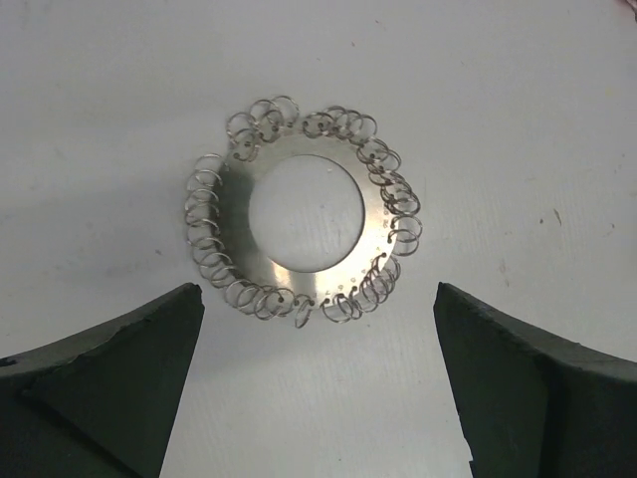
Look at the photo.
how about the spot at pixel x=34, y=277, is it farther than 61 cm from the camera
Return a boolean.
false
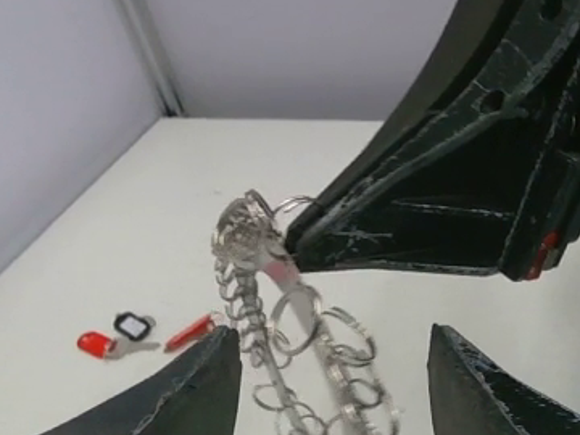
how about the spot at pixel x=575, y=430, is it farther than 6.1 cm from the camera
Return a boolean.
true
